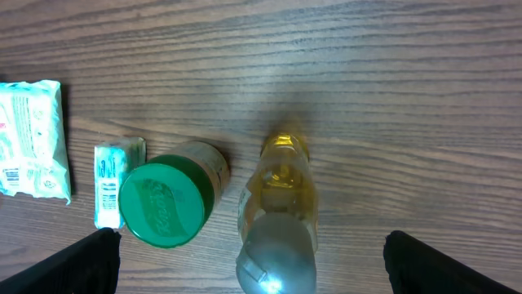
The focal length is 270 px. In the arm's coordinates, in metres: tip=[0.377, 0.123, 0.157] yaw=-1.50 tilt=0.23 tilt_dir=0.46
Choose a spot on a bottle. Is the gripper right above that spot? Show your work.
Bottle: pixel (277, 180)
Where the gripper would land: (260, 230)
Gap right in the image ≈ 0.006 m
Gap up in the image ≈ 0.010 m
Image right, in the arm's axes = (cos(yaw), sin(yaw)) = (cos(-1.50), sin(-1.50)) = (0.071, -0.997)
Image up, in the arm's axes = (-sin(yaw), cos(yaw)) = (0.997, 0.071)
Move = gap right · image right + gap up · image up = 0.006 · (0.071, -0.997) + 0.010 · (0.997, 0.071) = (0.010, -0.005) m
Goal = tip + move = (0.377, 0.123) + (0.010, -0.005) = (0.387, 0.118) m
Length of the move = √(0.010² + (-0.005)²) = 0.011 m
Lined up (within 0.02 m)? 0.011 < 0.02, so yes
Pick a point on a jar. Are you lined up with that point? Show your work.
Jar: pixel (163, 203)
Where the gripper would land: (260, 230)
Gap right in the image ≈ -0.075 m
Gap up in the image ≈ -0.026 m (as if seen from straight overhead; perspective puts the point's pixel above the landing spot)
Image right, in the arm's axes = (cos(yaw), sin(yaw)) = (cos(-1.50), sin(-1.50)) = (0.071, -0.997)
Image up, in the arm's axes = (-sin(yaw), cos(yaw)) = (0.997, 0.071)
Move = gap right · image right + gap up · image up = -0.075 · (0.071, -0.997) + (-0.026) · (0.997, 0.071) = (-0.031, 0.073) m
Goal = tip + move = (0.377, 0.123) + (-0.031, 0.073) = (0.346, 0.196) m
Length of the move = √((-0.031)² + 0.073²) = 0.079 m
Lined up (within 0.02 m)? 0.079 ≥ 0.02, so no
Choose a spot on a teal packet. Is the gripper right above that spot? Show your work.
Teal packet: pixel (29, 140)
Where the gripper would land: (260, 230)
Gap right in the image ≈ -0.238 m
Gap up in the image ≈ 0.004 m
Image right, in the arm's axes = (cos(yaw), sin(yaw)) = (cos(-1.50), sin(-1.50)) = (0.071, -0.997)
Image up, in the arm's axes = (-sin(yaw), cos(yaw)) = (0.997, 0.071)
Move = gap right · image right + gap up · image up = -0.238 · (0.071, -0.997) + 0.004 · (0.997, 0.071) = (-0.013, 0.238) m
Goal = tip + move = (0.377, 0.123) + (-0.013, 0.238) = (0.364, 0.361) m
Length of the move = √((-0.013)² + 0.238²) = 0.238 m
Lined up (within 0.02 m)? 0.238 ≥ 0.02, so no
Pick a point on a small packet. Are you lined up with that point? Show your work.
Small packet: pixel (107, 180)
Where the gripper would land: (260, 230)
Gap right in the image ≈ -0.139 m
Gap up in the image ≈ -0.022 m (as if seen from straight overhead; perspective puts the point's pixel above the landing spot)
Image right, in the arm's axes = (cos(yaw), sin(yaw)) = (cos(-1.50), sin(-1.50)) = (0.071, -0.997)
Image up, in the arm's axes = (-sin(yaw), cos(yaw)) = (0.997, 0.071)
Move = gap right · image right + gap up · image up = -0.139 · (0.071, -0.997) + (-0.022) · (0.997, 0.071) = (-0.032, 0.137) m
Goal = tip + move = (0.377, 0.123) + (-0.032, 0.137) = (0.345, 0.260) m
Length of the move = √((-0.032)² + 0.137²) = 0.141 m
Lined up (within 0.02 m)? 0.141 ≥ 0.02, so no
